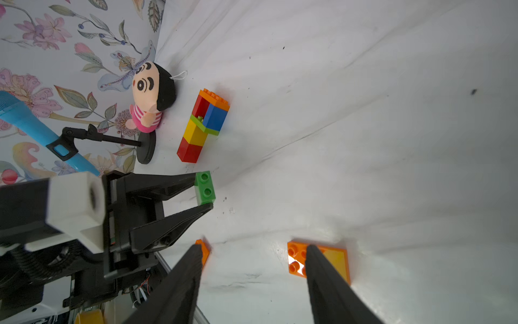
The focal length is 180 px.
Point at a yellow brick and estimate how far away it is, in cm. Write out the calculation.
Pixel: (195, 136)
Opposite edges: (186, 128), (204, 143)
Apparent size = sqrt((204 - 186)^2 + (143 - 128)^2) = 23 px
True size ≈ 4.4 cm
Depth = focal length * true size / apparent size = 180 * 4.4 / 23 = 34.4 cm
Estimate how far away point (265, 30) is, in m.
0.297
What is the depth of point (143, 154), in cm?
55.4
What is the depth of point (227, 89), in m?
0.341
